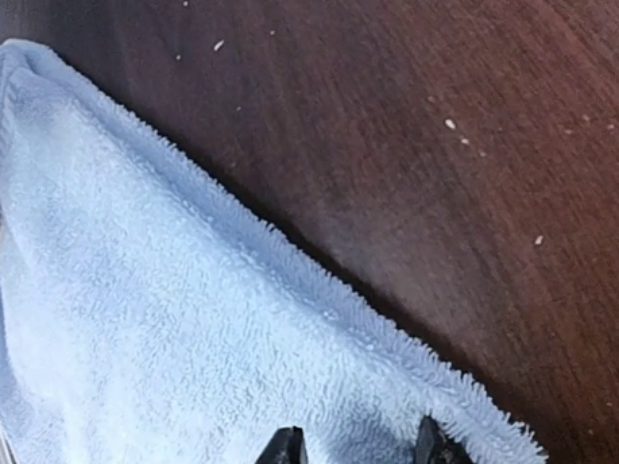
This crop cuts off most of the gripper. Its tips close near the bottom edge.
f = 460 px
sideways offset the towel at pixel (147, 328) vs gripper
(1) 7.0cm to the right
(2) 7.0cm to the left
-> 2
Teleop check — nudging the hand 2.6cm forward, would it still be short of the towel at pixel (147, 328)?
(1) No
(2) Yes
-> 2
